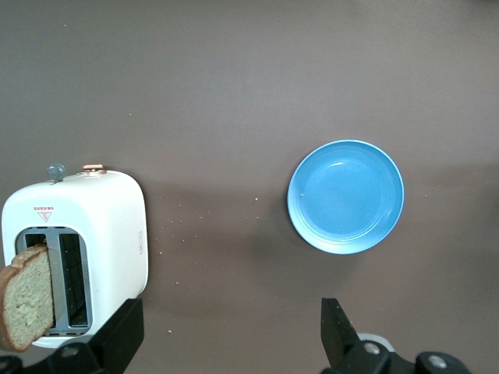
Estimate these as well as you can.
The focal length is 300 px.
Counting only the direction the gripper points, the bread slice is ahead of the jaw tips by eighteen centimetres.
The arm's lateral step to align the jaws with the bread slice is twenty-five centimetres left.
For the jaws to point directly at the toaster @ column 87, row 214, the camera frame direction is up.
To face the blue plate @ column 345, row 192 head-on, the hand should translate seventeen centimetres right and three centimetres up.
